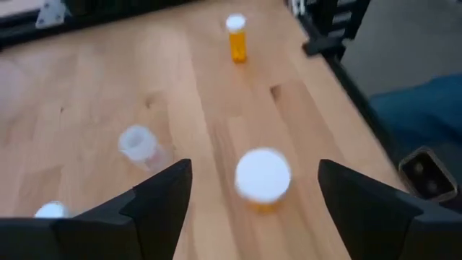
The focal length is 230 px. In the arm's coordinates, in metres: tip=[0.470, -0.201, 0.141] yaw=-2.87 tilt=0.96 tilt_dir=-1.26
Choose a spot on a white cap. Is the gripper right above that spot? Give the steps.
White cap: at (263, 181)
Going straight down, the gripper lands at: (253, 235)
Error right in the picture ≈ 0.009 m
Error up in the picture ≈ 0.025 m
Picture right, in the arm's axes = (cos(yaw), sin(yaw)) = (cos(-2.87), sin(-2.87)) = (-0.963, -0.268)
Picture up, in the arm's axes = (-sin(yaw), cos(yaw)) = (0.268, -0.963)
Move = error right × picture right + error up × picture up = 0.009 × (-0.963, -0.268) + 0.025 × (0.268, -0.963) = (-0.002, -0.026) m
Target = tip + move = (0.470, -0.201) + (-0.002, -0.026) = (0.468, -0.227) m
Length of the move = √((-0.002)² + (-0.026)²) = 0.026 m
Lined up (within 0.02 m)? 0.026 ≥ 0.02, so no
